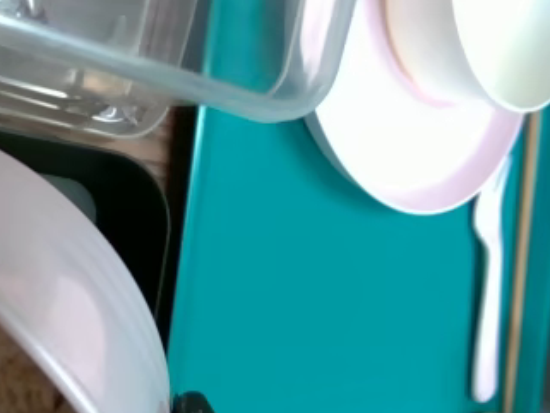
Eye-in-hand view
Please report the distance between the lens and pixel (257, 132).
0.264 m.
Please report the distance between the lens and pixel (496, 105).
0.299 m.
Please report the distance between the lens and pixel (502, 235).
0.399 m.
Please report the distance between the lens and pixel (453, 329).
0.374 m.
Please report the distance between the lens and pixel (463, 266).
0.374 m.
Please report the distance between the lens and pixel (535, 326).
0.419 m.
